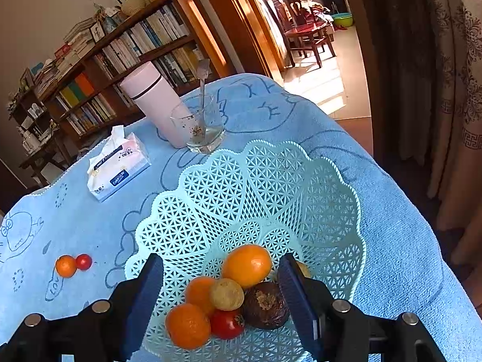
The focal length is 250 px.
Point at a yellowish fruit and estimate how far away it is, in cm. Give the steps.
Position in the image: (227, 294)
Endpoints: (209, 293), (244, 295)
Apparent span = sqrt((244 - 209)^2 + (295 - 293)^2) = 35 px
Physical span: about 2.6 cm
Distance from the camera = focal length * physical span / apparent span = 250 * 2.6 / 35 = 18.6 cm
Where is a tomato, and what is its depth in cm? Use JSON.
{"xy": [227, 324], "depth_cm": 17.2}
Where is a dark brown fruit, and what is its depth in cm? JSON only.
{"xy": [265, 310], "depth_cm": 16.9}
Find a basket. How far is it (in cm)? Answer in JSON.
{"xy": [262, 183], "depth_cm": 25.2}
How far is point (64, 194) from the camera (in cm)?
54.3
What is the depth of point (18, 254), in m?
0.456
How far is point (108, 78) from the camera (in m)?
1.430
